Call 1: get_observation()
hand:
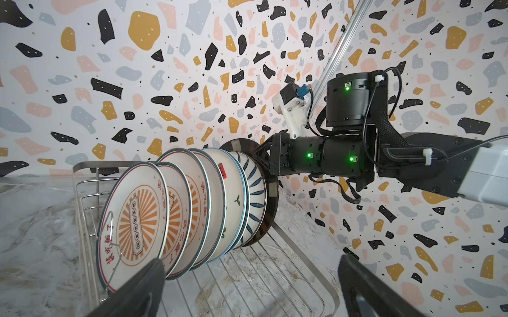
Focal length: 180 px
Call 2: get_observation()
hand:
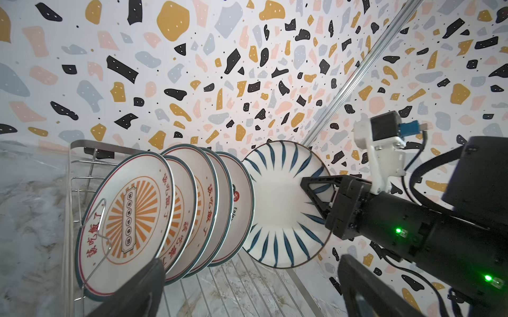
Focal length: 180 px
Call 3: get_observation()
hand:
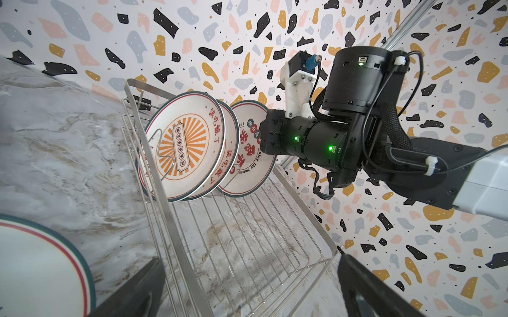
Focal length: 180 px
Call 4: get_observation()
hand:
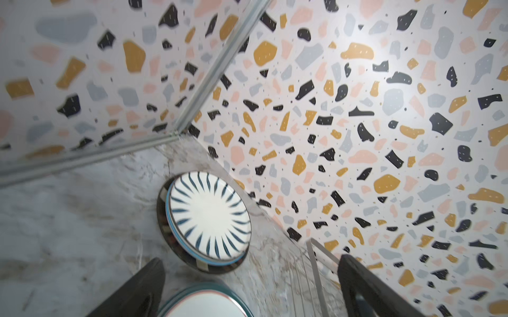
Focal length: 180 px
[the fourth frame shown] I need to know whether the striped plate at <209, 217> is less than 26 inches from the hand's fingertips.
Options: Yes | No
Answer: Yes
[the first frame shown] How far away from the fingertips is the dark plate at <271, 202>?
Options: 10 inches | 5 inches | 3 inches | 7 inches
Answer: 10 inches
